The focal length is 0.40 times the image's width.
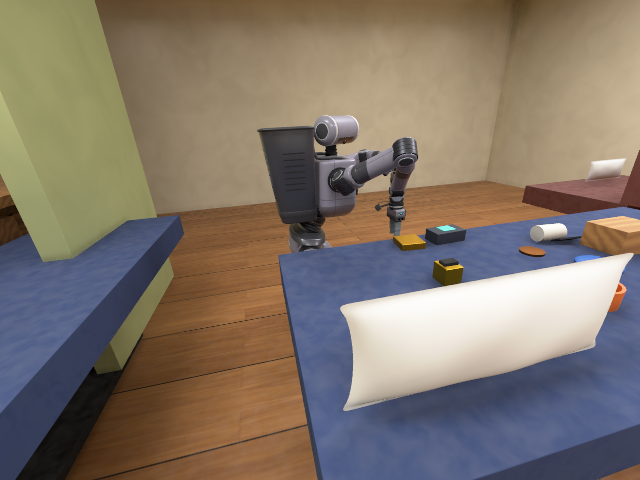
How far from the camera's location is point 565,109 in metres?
4.28

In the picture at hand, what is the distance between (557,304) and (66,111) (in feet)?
6.60

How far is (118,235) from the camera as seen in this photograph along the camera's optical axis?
1526mm

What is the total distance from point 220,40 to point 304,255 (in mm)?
4503

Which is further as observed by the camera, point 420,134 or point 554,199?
point 420,134

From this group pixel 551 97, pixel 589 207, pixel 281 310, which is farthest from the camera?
pixel 551 97

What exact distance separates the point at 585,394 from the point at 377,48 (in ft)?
17.77

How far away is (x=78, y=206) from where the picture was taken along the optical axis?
4.403 ft

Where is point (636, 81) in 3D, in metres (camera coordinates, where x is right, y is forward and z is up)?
(4.015, 3.461, 2.011)

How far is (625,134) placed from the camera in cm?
363.0

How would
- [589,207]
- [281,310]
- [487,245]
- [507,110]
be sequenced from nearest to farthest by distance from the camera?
[487,245]
[281,310]
[589,207]
[507,110]

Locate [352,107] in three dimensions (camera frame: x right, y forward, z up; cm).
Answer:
(57.7, 484.5, 235.3)

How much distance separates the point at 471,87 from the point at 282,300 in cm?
554.3

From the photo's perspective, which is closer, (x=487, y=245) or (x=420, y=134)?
(x=487, y=245)

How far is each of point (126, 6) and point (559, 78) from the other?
6.49 metres

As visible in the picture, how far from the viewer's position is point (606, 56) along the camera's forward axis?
3716mm

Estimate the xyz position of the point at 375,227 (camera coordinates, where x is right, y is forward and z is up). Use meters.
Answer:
(0.728, 3.577, 0.164)

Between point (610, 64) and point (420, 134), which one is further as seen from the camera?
point (420, 134)

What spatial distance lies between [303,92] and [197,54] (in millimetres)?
1664

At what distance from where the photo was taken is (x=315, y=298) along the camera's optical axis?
824 millimetres

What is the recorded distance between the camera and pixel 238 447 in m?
1.16

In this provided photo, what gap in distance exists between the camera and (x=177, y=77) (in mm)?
4138

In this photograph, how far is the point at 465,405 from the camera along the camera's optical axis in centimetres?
49.0
